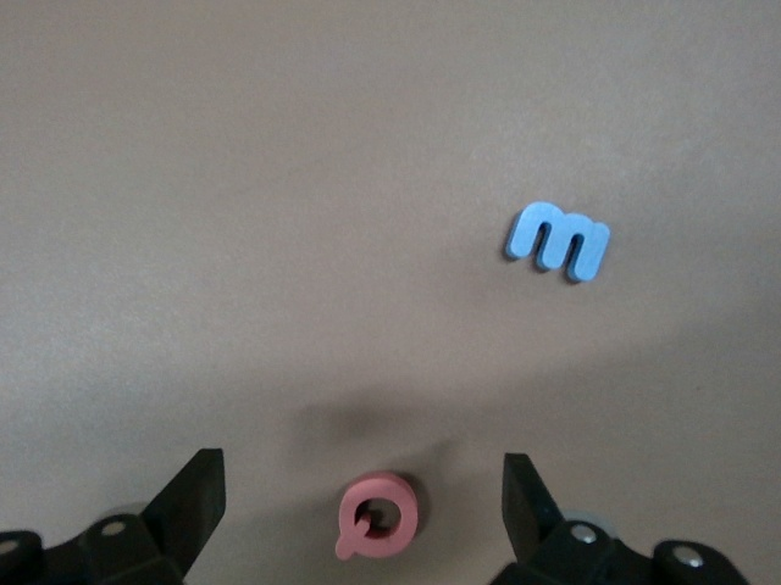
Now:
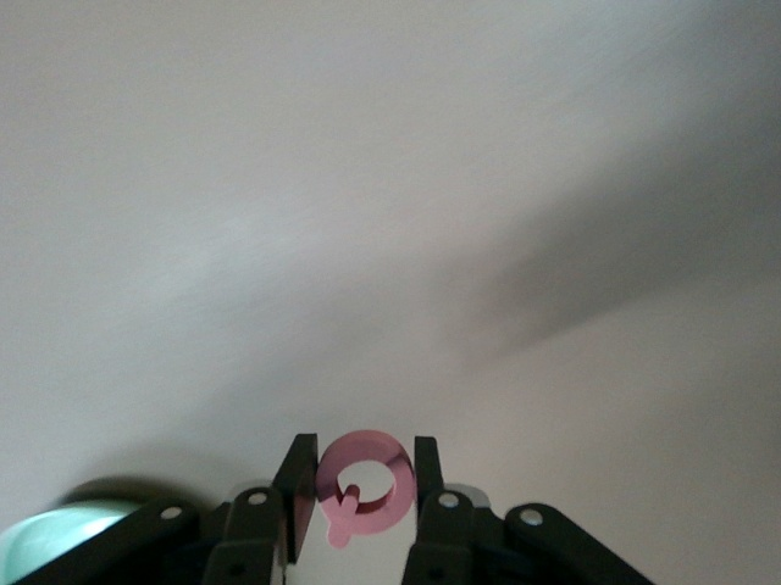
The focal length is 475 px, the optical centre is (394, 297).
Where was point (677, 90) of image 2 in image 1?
[321, 221]
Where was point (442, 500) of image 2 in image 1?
on the gripper
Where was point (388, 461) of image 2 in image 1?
moved
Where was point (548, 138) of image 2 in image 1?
[186, 236]
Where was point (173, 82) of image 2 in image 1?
out of view
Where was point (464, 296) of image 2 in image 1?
[61, 398]
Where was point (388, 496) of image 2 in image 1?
moved
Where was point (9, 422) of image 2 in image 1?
out of view
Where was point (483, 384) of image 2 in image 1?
[64, 520]
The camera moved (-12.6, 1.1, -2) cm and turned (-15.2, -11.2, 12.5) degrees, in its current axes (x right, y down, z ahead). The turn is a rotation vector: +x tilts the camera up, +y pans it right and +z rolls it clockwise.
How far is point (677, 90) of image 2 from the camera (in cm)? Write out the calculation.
Same point in image 1: (321, 221)
Lens distortion: small
With the camera's turn undone = (321, 221) rotated by (15.2, 11.2, -12.5) degrees = (382, 95)
Shift in x = 382 - 677 = -295 px
Pixels from centre = 382 - 394 = -12 px
Depth = (focal length * move right - pixels from centre * move ahead) / shift = (475 * (-12.6) - (-12) * (-2)) / (-295) = (-5985 - 24) / (-295) = -6009 / (-295) = 20.4 cm
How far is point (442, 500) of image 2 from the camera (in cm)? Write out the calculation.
Same point in image 1: it moves with the camera, so can't triangulate
Estimated depth: about 11.7 cm
